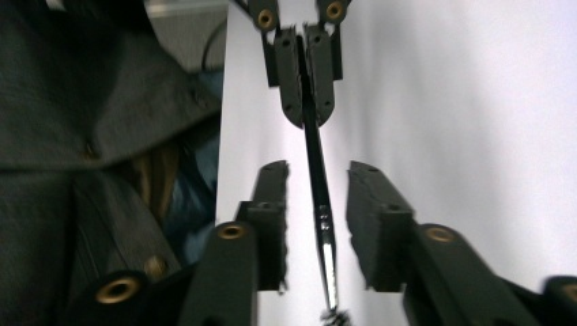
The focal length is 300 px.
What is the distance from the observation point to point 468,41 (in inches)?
8.82

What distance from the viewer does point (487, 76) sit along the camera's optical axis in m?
0.213

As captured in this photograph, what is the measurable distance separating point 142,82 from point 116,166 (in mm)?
87

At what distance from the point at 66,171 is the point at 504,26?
35.6cm

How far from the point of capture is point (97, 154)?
0.247 m

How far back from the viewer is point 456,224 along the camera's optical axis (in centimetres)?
18.3

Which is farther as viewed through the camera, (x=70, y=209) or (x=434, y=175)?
(x=70, y=209)

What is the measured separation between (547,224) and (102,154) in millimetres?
325

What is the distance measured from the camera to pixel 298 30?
244 millimetres

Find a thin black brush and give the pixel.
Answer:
(324, 231)

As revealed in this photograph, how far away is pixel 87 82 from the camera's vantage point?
27.2 centimetres

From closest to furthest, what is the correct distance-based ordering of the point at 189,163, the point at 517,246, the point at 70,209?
the point at 517,246 < the point at 70,209 < the point at 189,163

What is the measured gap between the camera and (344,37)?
9.40 inches

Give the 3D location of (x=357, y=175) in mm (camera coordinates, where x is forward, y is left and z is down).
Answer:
(90, -21, 4)

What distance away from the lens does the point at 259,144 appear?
0.714ft

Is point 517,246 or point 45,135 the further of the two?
point 45,135

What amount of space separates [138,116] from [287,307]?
0.705ft

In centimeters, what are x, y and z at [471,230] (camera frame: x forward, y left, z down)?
(18.1, -11.3, 4.2)
